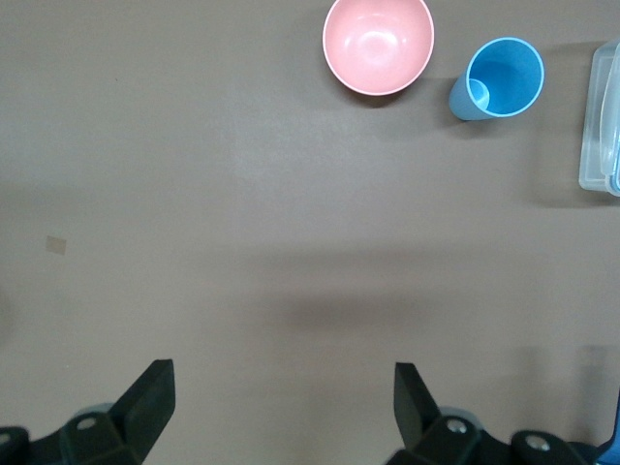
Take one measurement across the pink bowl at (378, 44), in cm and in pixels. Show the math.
Real size ≈ 13.3 cm
Edge pixels: (324, 47), (432, 47)
Size in the image = 432 − 324 = 108 px
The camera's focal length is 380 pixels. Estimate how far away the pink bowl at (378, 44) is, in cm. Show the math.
Depth = focal length × real size / size in the image = 380 × 13.3 / 108 = 46.8 cm
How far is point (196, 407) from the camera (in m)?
0.588
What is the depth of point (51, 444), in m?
0.103
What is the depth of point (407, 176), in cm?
52.8
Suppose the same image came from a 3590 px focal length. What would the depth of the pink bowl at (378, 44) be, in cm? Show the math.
Depth = focal length × real size / size in the image = 3590 × 13.3 / 108 = 442.1 cm
